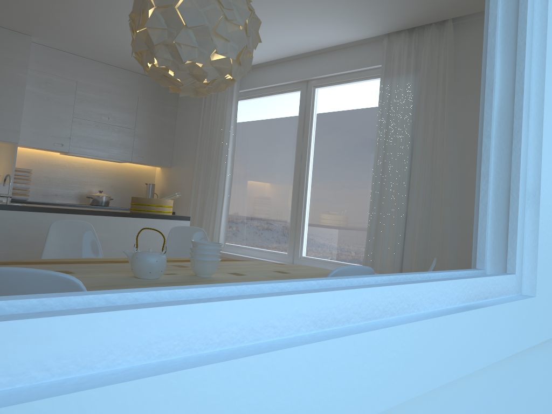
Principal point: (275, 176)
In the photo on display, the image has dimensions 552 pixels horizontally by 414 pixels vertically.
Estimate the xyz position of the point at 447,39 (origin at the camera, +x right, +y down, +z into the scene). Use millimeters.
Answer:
(1380, -1111, 3846)

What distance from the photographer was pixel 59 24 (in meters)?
4.66

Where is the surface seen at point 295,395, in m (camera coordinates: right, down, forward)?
(0.01, 0.14, 0.30)

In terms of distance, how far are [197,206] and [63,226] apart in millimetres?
2998

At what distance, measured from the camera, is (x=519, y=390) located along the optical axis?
0.72 meters

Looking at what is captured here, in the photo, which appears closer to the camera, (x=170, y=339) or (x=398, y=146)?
(x=170, y=339)

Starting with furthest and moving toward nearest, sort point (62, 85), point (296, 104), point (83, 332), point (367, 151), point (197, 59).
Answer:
point (62, 85)
point (296, 104)
point (367, 151)
point (197, 59)
point (83, 332)

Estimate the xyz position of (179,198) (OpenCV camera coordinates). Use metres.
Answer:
(-1.28, 0.29, 6.33)

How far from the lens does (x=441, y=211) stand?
3.71 m

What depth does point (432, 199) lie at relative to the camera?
3.77 m

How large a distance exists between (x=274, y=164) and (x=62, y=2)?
2557mm

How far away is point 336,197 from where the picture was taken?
15.2 ft

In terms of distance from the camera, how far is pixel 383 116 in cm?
419

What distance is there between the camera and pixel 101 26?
4629 mm

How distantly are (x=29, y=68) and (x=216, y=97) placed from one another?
2.10 metres

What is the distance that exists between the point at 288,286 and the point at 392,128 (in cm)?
385

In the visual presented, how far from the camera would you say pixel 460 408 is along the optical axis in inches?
22.3

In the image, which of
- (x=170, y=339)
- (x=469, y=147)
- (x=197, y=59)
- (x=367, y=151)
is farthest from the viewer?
(x=367, y=151)

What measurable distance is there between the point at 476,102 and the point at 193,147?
3.66 meters

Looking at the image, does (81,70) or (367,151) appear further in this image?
(81,70)

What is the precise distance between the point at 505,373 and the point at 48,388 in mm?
659

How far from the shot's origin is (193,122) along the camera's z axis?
6.30 metres

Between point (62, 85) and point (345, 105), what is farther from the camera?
point (62, 85)
